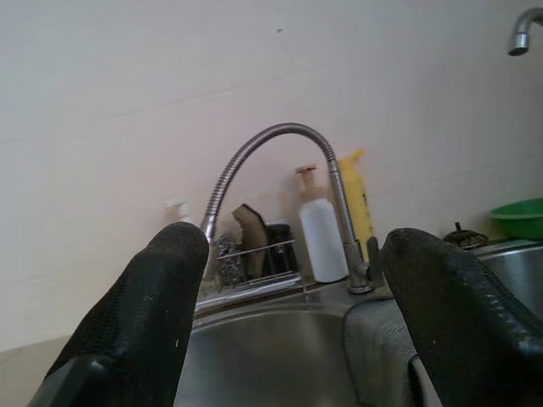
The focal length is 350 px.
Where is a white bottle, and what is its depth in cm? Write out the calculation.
Pixel: (317, 215)
Edge pixels: (305, 166), (333, 281)
Span in pixels = sqrt((333 - 305)^2 + (281 - 166)^2) = 118 px
Physical span ≈ 18.7 cm
Distance = focal length * physical span / span in pixels = 350 * 18.7 / 118 = 55.5 cm
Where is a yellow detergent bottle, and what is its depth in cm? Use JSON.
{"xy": [353, 182], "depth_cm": 56.6}
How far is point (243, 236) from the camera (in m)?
0.545
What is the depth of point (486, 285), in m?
0.066
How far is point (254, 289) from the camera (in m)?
0.537
